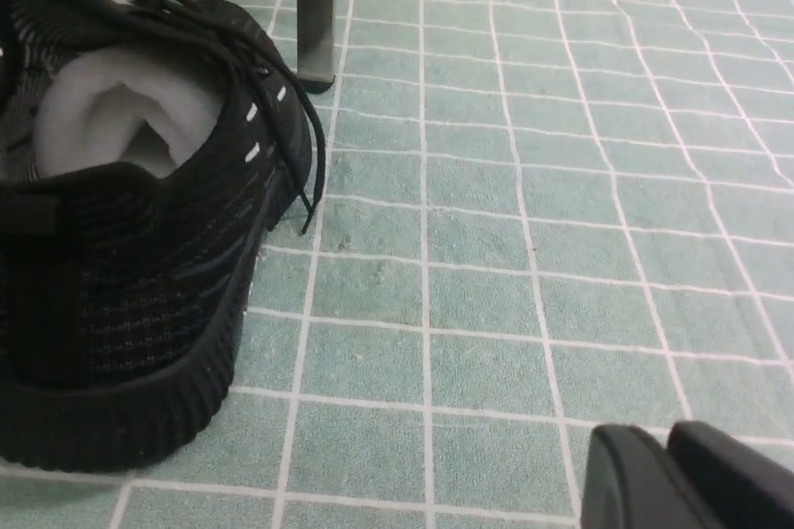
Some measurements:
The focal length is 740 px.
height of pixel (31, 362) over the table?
4.6 cm
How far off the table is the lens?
21.1 cm
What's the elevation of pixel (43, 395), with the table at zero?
3.8 cm
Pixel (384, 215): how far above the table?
0.0 cm
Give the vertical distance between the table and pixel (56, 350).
5.1 cm
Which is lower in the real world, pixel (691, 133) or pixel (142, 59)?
Pixel (691, 133)
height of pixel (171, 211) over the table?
7.9 cm
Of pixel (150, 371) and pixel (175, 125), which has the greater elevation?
Pixel (175, 125)
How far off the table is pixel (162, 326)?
4.6 cm
